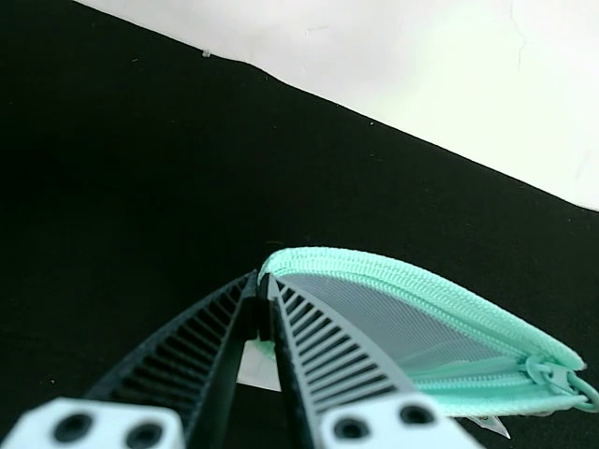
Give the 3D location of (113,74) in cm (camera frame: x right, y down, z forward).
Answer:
(-10.8, -8.7, 24.8)

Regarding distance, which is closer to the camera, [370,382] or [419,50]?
[370,382]

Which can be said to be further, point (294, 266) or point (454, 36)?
point (454, 36)

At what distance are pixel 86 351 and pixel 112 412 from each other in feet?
0.57

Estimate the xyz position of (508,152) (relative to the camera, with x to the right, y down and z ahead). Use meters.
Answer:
(0.137, -0.046, 0.275)

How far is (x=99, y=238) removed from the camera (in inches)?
9.15

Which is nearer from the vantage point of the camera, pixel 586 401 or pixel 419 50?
pixel 586 401

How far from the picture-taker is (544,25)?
0.974 ft

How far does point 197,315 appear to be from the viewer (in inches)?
4.52

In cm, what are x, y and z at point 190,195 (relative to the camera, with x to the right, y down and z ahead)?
(-6.1, -1.6, 24.2)

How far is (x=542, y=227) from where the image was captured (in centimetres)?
27.0

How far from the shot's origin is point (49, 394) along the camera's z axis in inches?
8.52

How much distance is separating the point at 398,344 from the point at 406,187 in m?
0.12

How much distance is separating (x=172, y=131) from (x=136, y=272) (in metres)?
0.08

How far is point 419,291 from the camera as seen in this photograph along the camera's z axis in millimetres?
168

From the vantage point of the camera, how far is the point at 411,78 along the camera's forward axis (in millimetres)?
276

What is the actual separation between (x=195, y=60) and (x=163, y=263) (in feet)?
0.41

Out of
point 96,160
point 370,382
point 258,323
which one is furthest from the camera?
point 96,160

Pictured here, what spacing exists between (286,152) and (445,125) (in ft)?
0.35

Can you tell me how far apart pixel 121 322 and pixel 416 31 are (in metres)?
0.26

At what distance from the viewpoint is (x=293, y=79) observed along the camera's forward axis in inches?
10.40

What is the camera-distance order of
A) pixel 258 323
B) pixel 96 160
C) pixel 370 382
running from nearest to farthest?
pixel 370 382 → pixel 258 323 → pixel 96 160

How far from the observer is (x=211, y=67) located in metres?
0.26
